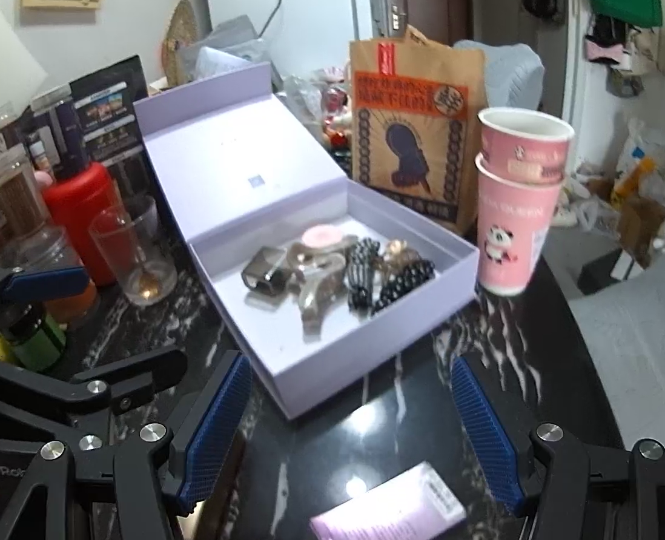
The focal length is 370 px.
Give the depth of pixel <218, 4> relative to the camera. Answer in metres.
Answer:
About 0.908 metres.
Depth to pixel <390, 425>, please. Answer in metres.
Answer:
About 0.268 metres.
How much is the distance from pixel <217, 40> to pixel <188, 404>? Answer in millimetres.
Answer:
About 758 millimetres.
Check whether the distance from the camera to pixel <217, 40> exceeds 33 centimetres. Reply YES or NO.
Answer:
YES.
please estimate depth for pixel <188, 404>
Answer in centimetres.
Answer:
About 9.6 centimetres.
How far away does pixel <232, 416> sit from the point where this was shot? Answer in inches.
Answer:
About 4.1 inches.
